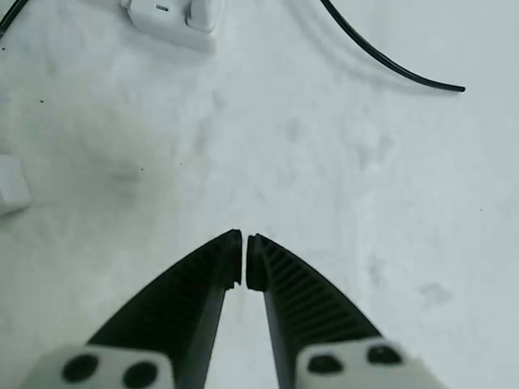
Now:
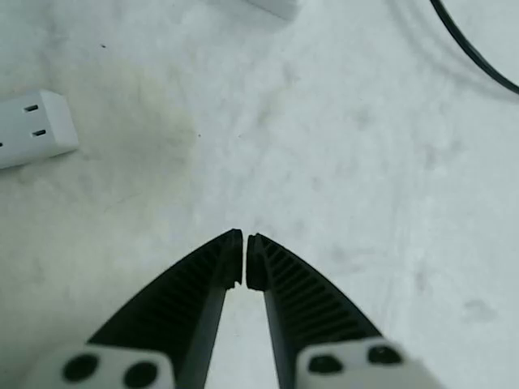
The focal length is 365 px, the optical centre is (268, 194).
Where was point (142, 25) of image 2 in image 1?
[76, 78]
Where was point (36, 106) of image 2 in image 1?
out of view
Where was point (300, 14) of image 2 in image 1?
[220, 45]
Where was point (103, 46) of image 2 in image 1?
[41, 101]
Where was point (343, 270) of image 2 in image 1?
hidden
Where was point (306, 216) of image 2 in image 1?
[255, 229]
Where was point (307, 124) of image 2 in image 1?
[243, 143]
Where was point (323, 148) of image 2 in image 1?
[261, 163]
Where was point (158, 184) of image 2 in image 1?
[111, 220]
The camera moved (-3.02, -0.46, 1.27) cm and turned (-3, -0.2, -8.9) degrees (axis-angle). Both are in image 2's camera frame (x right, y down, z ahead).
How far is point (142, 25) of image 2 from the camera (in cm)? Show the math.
Same point in image 1: (76, 78)
Lens distortion: small
Corrected for the turn = (76, 78) rotated by (3, 0.2, 8.9) degrees = (96, 28)
Shift in x = 96 − 142 = -46 px
Pixels from centre = 96 − 268 = -172 px
Depth = (focal length × move right − pixels from centre × move ahead) / shift = (365 × (-3.02) − (-172) × 1.27) / (-46) = (-1102.3 − (-218.44)) / (-46) = -883.86 / (-46) = 19.2 cm
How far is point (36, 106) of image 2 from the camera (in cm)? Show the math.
Same point in image 1: out of view, so can't triangulate
Depth by eye ≈ 17.2 cm
